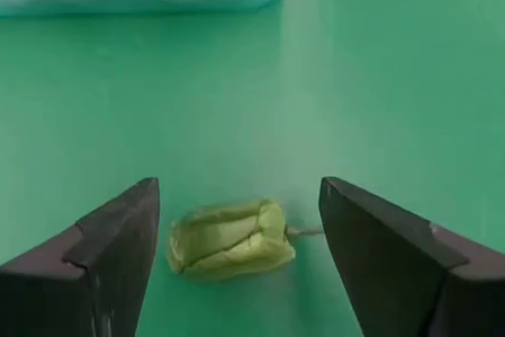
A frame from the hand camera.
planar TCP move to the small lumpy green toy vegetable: 2 mm to the left and 16 mm down
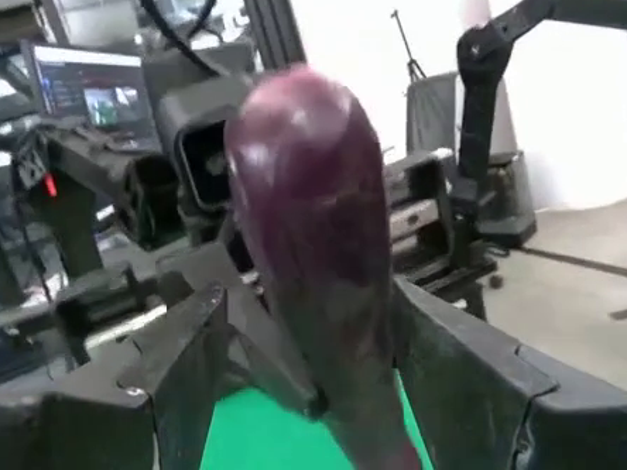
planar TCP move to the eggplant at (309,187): 2 mm to the left and 28 mm up
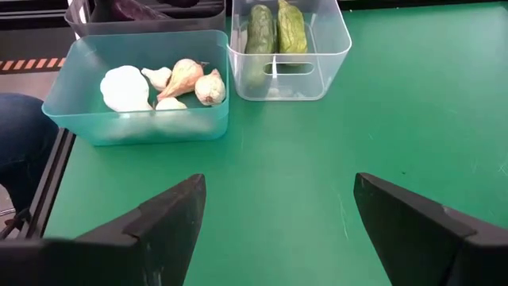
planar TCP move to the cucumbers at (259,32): 3 mm to the left and 75 mm up
